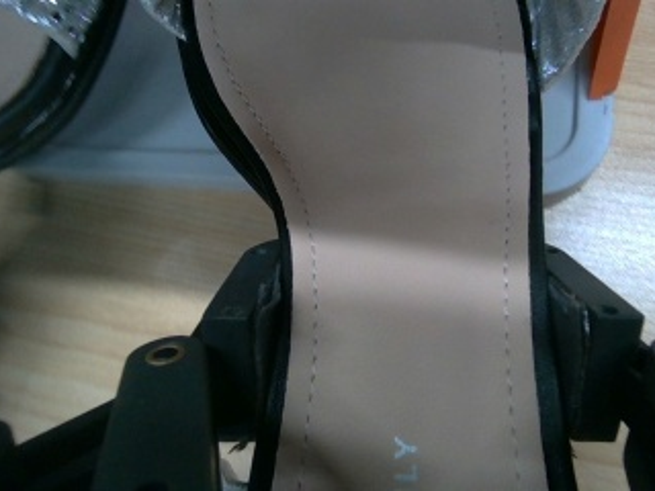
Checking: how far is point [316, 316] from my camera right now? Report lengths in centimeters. Roughly 7.9 cm.
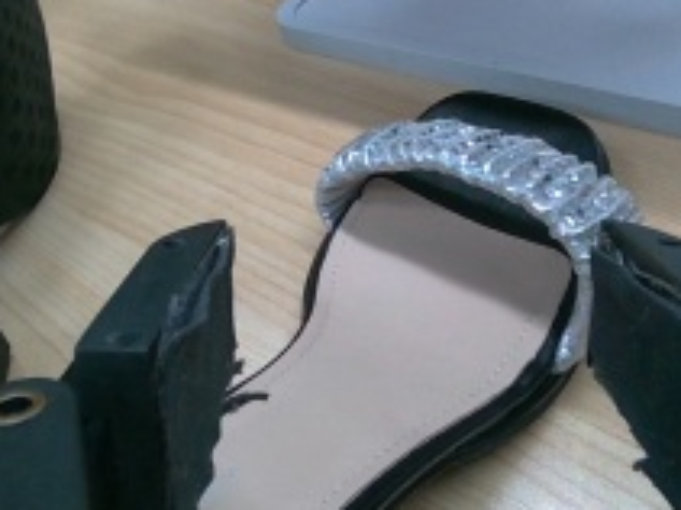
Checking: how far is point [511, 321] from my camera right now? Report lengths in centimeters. Roughly 18.1 cm.
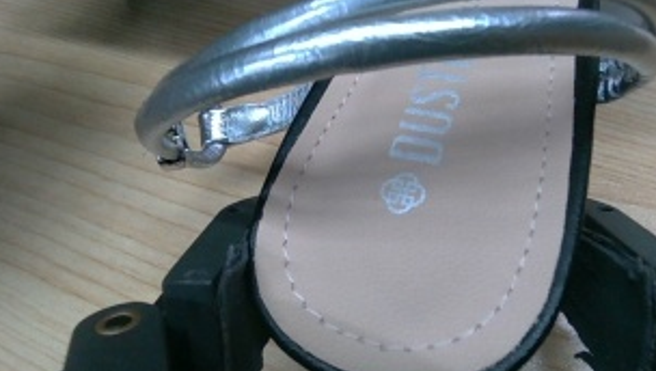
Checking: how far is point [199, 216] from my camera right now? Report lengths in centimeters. Roughly 14.7 cm.
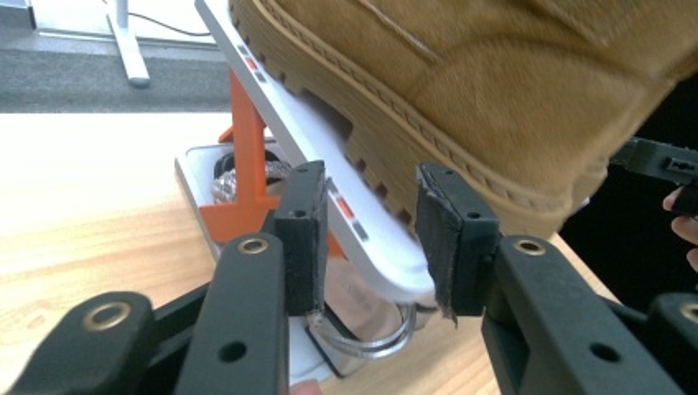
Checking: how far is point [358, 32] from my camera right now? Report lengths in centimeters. Roughly 17.1 cm.
